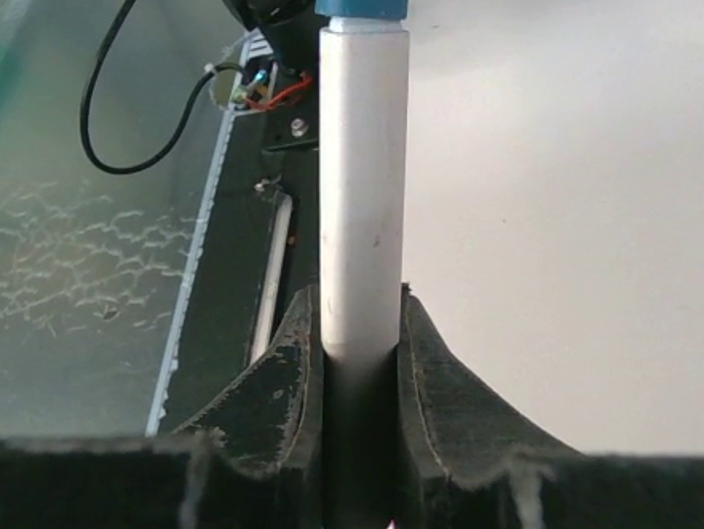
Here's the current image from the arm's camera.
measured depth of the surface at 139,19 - 712 millimetres.
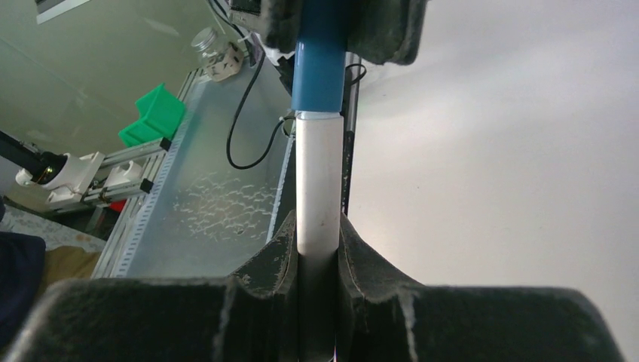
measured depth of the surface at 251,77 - 806 millimetres.
